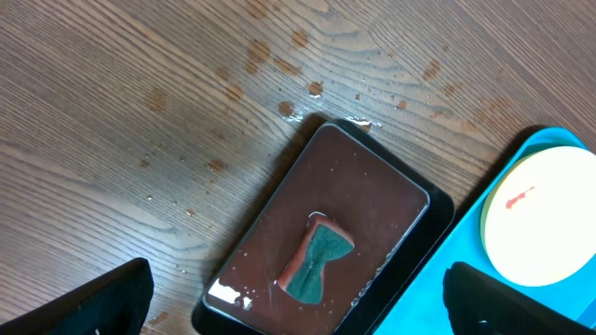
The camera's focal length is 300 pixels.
Query: in gripper-cam coordinates, is the turquoise tray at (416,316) an up move or a down move?
Result: down
Query: Is the gripper going to be short of the turquoise tray even after moving 50 cm in the direction it points?
Result: no
Query: How far should you strafe to line up with the green-and-rust sponge (centimeters)? No need to be exact.
Result: right by 3 cm
